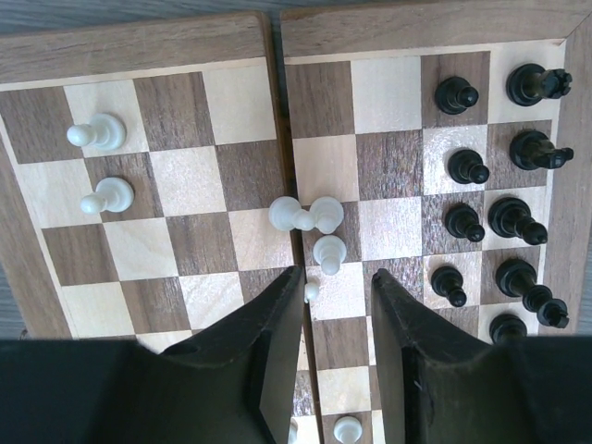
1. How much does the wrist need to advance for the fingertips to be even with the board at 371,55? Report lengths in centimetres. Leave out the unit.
8.1
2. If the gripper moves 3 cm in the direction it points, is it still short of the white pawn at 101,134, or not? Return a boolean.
true
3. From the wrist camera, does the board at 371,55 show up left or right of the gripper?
right
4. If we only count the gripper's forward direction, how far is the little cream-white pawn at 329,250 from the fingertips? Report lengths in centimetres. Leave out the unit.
3.2
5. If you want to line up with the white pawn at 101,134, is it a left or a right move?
left
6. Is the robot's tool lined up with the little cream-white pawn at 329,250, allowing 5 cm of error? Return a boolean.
true
